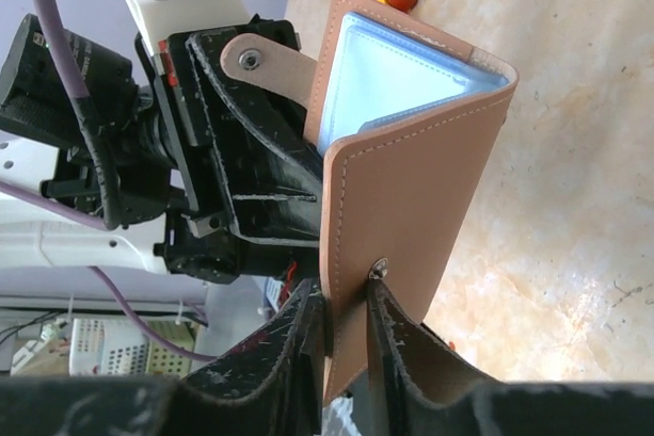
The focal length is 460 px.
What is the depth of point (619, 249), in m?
0.233
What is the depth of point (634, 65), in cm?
23.7
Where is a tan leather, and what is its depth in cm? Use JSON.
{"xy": [282, 75], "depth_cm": 21.0}
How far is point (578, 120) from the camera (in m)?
0.261
